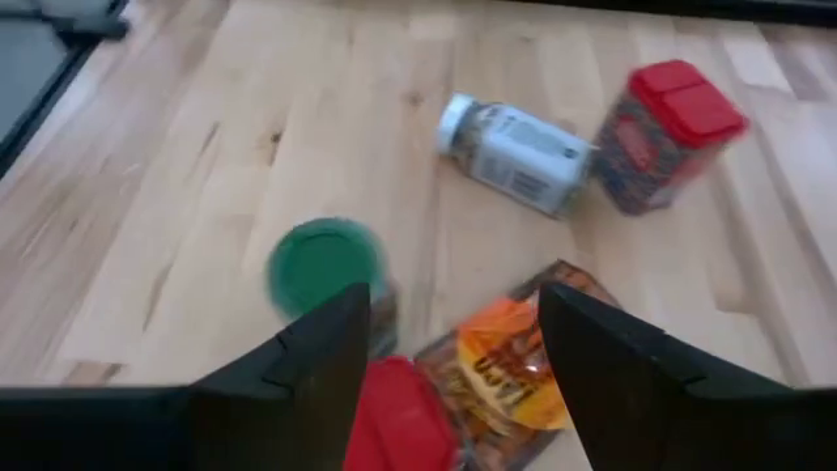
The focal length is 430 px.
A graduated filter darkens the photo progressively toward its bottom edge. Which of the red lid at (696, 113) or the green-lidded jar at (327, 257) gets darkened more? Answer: The green-lidded jar
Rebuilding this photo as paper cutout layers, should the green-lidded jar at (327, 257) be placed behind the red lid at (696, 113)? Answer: No
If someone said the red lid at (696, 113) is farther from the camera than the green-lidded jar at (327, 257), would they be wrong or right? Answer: Right
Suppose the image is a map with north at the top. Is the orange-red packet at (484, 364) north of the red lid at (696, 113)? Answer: No
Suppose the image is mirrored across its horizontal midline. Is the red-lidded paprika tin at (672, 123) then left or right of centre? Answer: Right
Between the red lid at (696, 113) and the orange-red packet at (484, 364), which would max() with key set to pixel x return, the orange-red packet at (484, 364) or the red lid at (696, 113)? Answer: The red lid
